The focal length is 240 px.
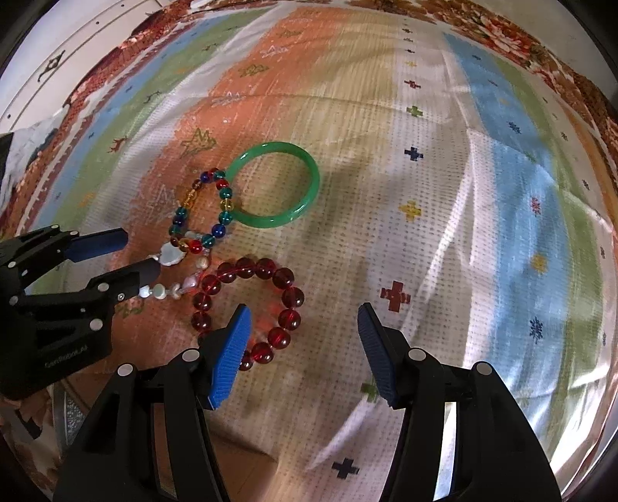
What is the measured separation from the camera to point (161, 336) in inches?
5.39

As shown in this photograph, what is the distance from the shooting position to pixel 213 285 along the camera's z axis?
14.2 cm

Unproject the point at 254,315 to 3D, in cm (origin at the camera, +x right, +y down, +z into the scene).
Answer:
(-3.2, 3.8, 13.9)

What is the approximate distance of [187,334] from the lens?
137 millimetres

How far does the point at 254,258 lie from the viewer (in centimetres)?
15.1

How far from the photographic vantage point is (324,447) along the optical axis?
10.5cm

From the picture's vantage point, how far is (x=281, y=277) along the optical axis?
0.140 m

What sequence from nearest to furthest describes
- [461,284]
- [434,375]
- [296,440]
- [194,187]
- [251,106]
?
[434,375] < [296,440] < [461,284] < [194,187] < [251,106]

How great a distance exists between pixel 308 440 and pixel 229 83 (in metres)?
0.341

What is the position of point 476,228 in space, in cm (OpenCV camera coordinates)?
(12.4, -1.8, 14.4)

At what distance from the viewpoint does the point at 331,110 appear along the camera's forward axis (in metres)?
0.186

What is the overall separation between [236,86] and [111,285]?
241mm

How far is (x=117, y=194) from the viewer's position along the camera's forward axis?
17.7cm

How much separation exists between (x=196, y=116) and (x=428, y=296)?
267 mm

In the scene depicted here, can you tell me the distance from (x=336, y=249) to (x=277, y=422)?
114 mm

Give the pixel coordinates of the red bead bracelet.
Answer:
(293,297)

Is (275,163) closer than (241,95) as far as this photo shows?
Yes

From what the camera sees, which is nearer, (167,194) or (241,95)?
(167,194)
